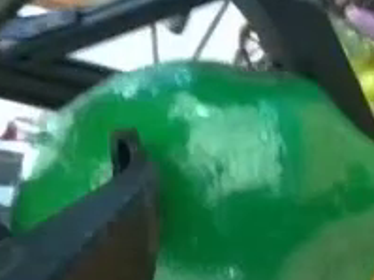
Query: For this image, is the camera closer to point (367, 28) or not, when compared with point (143, 239)? (Y/N)
Result: N
Query: Distance of the green pepper near (231, 202) from the lens?
Result: Close to 11.2 centimeters.
Query: Say which is nearer to the lens: point (279, 36) or point (70, 230).
Result: Point (70, 230) is nearer the lens.
